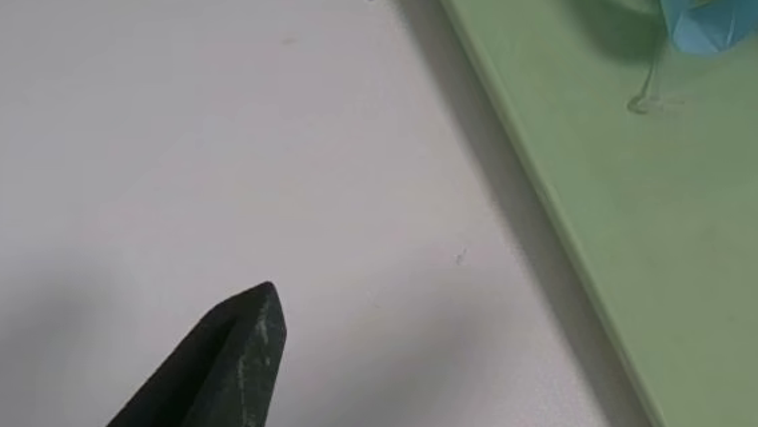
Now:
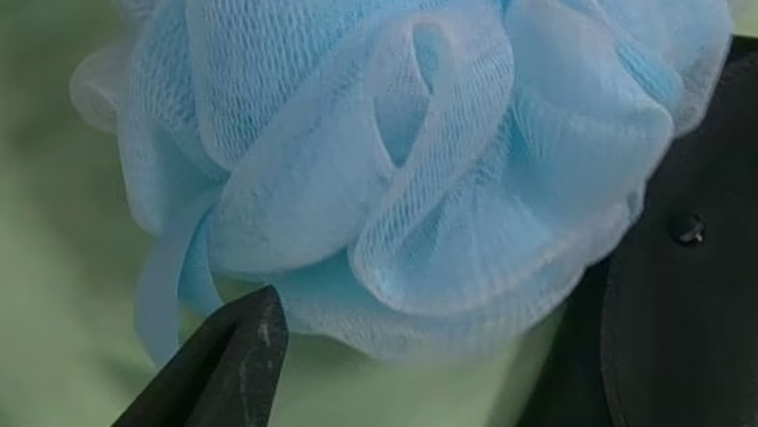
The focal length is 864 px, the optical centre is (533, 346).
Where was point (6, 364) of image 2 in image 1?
out of view
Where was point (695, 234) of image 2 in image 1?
out of view
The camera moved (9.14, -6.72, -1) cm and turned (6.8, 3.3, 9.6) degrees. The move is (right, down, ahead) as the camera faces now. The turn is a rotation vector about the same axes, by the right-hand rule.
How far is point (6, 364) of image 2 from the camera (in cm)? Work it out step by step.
Same point in image 1: out of view, so can't triangulate
Depth: about 21.6 cm
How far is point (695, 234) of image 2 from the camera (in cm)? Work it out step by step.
Same point in image 1: out of view, so can't triangulate
Depth: about 23.7 cm
